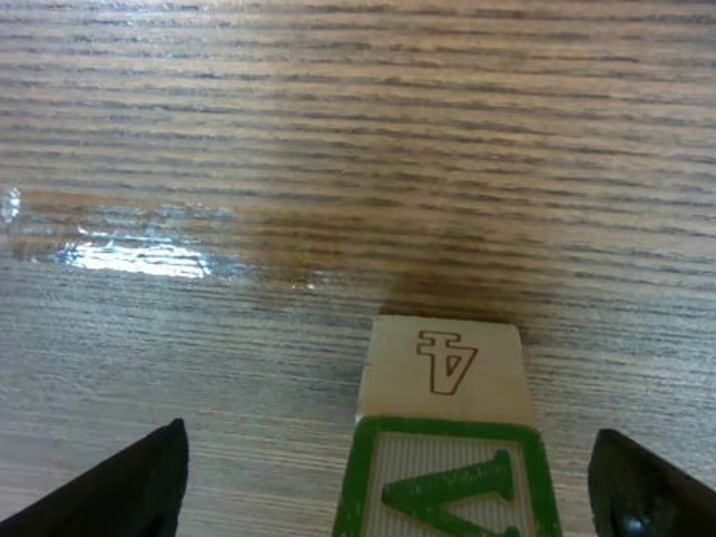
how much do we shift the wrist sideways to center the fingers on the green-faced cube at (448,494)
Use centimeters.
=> 0.9 cm to the right
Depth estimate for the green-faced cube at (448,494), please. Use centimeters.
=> ~7.0 cm
